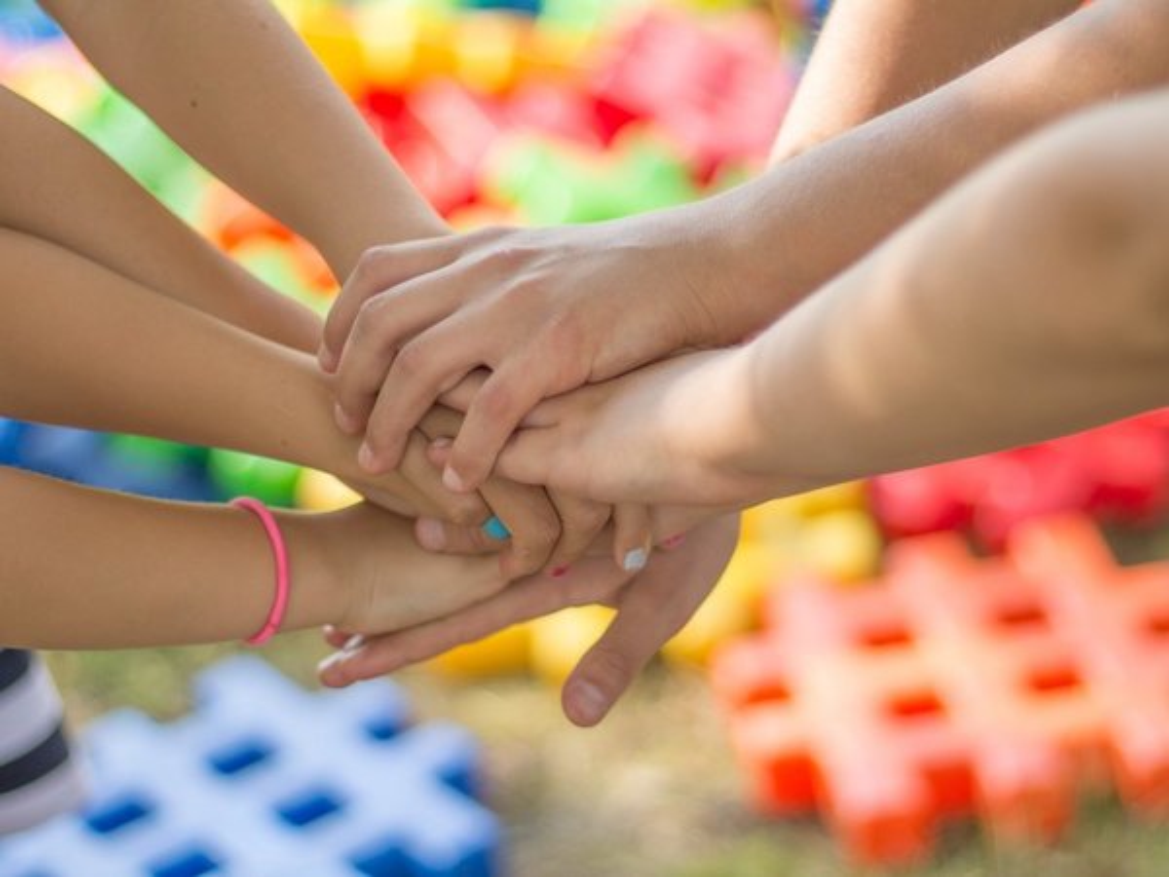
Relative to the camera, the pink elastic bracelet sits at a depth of 108.2 cm.
